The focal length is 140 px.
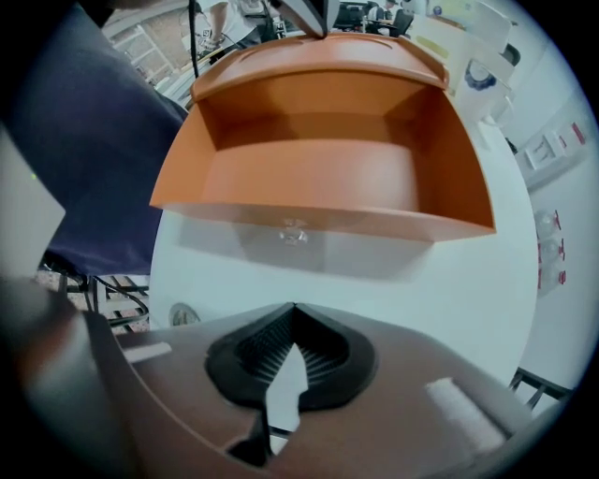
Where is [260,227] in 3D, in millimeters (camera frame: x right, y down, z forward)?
(-31, -8, 121)

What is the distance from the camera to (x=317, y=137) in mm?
121

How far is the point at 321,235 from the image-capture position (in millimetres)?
108

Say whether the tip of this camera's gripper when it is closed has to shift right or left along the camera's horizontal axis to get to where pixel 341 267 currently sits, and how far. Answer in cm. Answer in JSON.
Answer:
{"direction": "right", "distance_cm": 4.0}

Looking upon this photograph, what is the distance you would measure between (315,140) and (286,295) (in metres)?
0.141

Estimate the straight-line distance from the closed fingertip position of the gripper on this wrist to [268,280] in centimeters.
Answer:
2.4

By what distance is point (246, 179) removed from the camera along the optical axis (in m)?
0.130

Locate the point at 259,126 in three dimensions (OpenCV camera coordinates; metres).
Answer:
(-0.043, -0.126, 0.136)

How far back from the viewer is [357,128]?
0.374 feet

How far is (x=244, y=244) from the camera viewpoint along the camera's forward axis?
0.397ft

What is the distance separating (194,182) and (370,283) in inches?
7.63

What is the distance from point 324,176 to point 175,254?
0.185 m

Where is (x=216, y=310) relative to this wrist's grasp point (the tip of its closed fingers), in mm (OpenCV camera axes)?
(-69, 17, 9)

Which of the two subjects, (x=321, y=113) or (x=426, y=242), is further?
(x=321, y=113)

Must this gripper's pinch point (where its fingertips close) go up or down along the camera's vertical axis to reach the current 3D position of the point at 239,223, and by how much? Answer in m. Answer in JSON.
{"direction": "up", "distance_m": 0.065}

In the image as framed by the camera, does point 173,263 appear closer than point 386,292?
No

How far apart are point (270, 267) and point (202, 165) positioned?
0.455 ft

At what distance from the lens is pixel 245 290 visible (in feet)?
0.371

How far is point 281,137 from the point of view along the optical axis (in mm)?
128

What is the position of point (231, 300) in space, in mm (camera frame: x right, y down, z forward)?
(-58, 58, 114)

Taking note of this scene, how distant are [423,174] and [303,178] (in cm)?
11.1

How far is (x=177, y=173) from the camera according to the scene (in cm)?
11.0

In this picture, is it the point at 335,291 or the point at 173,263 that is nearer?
the point at 335,291

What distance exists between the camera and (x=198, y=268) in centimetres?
12.8

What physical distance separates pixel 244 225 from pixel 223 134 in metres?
0.133
